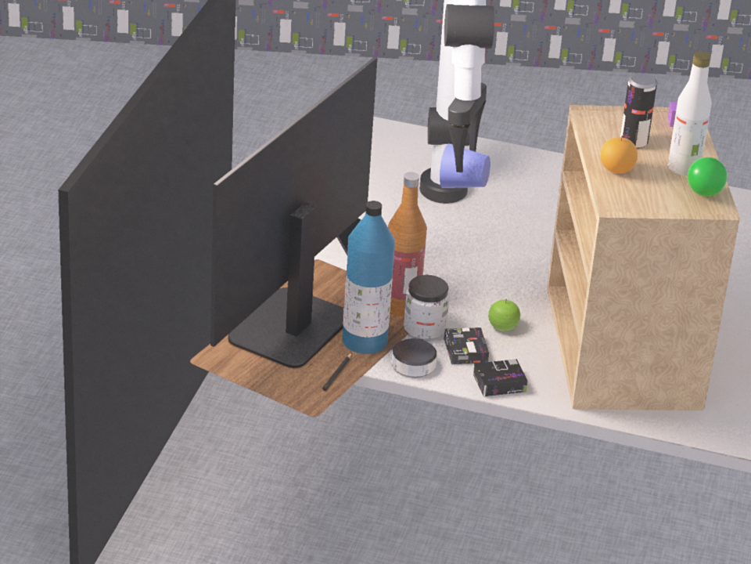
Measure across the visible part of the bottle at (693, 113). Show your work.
True size ≈ 5.7 cm
Edge pixels: (677, 110), (708, 116)
Size in the image = √((708 - 677)² + (116 - 110)²) = 32 px
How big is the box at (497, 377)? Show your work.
True size ≈ 9.4 cm
Edge pixels: (475, 380), (524, 375)
Size in the image = √((524 - 475)² + (380 - 375)²) = 49 px
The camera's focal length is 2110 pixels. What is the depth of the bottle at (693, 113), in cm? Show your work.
Depth = focal length · true size / size in the image = 2110 · 5.7 / 32 = 375.8 cm
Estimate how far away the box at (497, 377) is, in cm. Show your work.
Depth = focal length · true size / size in the image = 2110 · 9.4 / 49 = 404.8 cm
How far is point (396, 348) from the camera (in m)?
4.02
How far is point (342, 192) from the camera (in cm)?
410.7
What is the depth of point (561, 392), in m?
4.00
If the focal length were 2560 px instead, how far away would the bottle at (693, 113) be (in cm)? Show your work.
Depth = focal length · true size / size in the image = 2560 · 5.7 / 32 = 456.0 cm
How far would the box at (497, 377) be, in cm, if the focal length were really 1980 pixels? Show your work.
Depth = focal length · true size / size in the image = 1980 · 9.4 / 49 = 379.8 cm
